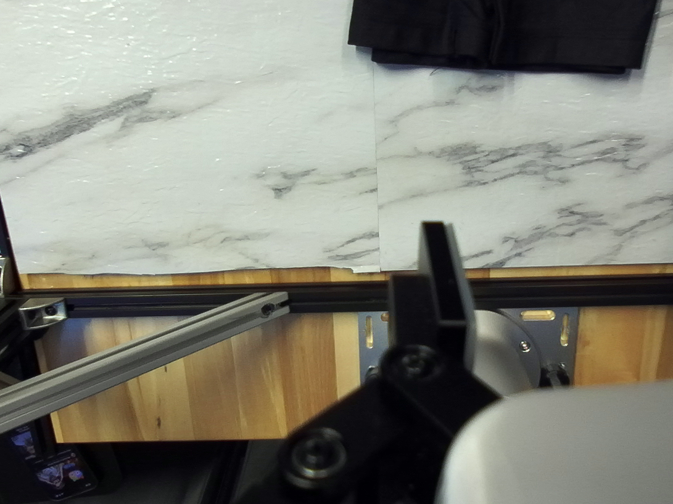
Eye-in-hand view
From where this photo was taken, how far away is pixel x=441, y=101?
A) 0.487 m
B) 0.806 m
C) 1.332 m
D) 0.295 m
A
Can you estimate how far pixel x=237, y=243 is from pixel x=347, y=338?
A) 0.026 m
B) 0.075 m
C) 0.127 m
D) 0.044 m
C
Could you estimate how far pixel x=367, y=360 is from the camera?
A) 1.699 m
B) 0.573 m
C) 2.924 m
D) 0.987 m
B
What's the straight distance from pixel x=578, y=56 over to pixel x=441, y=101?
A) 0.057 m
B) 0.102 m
B
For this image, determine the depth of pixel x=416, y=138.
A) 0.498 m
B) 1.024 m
A
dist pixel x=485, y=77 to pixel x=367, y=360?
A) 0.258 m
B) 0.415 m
A
